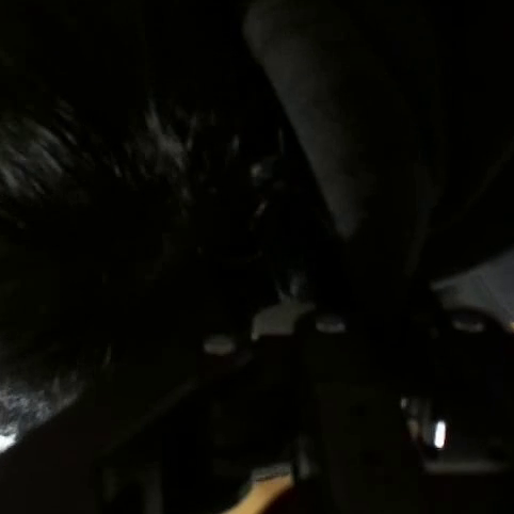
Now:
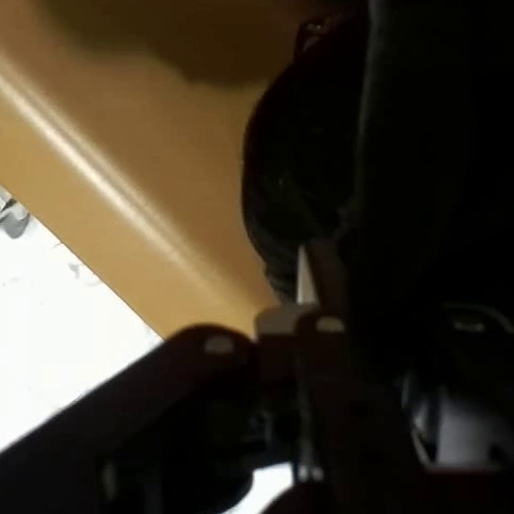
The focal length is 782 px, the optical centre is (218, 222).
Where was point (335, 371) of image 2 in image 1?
on the gripper
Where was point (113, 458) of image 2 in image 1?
on the gripper
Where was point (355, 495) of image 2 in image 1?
on the gripper
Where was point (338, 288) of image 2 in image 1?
on the gripper
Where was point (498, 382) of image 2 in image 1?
on the gripper
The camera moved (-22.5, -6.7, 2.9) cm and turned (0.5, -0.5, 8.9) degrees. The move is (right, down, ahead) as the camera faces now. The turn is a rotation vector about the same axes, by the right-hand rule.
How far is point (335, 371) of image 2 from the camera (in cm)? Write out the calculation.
Match in image 1: it moves with the camera, so can't triangulate
Depth by eye ≈ 11.0 cm
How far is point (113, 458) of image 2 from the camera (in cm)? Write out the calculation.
Match in image 1: it moves with the camera, so can't triangulate
Depth by eye ≈ 9.7 cm
